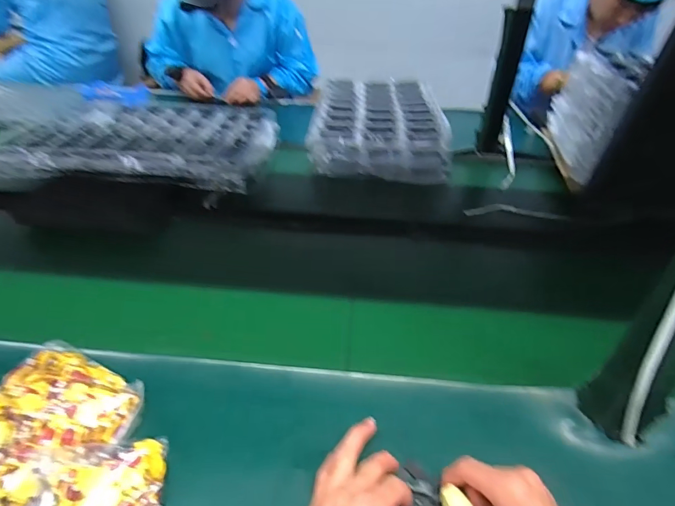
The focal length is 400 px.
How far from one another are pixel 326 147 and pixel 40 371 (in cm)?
62.1

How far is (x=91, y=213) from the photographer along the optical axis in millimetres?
692

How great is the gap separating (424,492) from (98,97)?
3.692 feet

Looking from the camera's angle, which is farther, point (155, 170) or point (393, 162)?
point (393, 162)

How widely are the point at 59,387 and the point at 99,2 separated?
80.77 inches

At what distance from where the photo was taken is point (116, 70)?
6.318 ft

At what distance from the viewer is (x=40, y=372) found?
1.394 ft

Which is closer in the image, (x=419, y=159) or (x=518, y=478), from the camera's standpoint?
(x=518, y=478)

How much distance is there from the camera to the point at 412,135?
839mm

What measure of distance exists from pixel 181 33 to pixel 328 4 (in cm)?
53.3

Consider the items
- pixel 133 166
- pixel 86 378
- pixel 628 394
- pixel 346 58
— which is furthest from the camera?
pixel 346 58

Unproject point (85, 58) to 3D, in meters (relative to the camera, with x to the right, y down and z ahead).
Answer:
(-1.149, -0.889, 1.851)

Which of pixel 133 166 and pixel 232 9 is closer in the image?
pixel 133 166

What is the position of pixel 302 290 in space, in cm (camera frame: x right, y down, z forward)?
(-6.9, 7.4, 81.2)

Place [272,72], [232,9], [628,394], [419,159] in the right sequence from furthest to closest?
[272,72] > [232,9] > [419,159] > [628,394]

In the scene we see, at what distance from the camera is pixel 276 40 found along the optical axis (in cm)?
121.0

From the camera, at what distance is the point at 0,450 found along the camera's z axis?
1.165ft

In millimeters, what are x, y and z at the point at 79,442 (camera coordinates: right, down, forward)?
(-241, 177, 380)

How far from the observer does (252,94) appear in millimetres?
1165

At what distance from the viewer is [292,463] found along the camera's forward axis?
393mm

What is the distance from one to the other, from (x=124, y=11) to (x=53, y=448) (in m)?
2.572

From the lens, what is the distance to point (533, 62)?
1235 millimetres

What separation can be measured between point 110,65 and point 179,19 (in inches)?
39.81
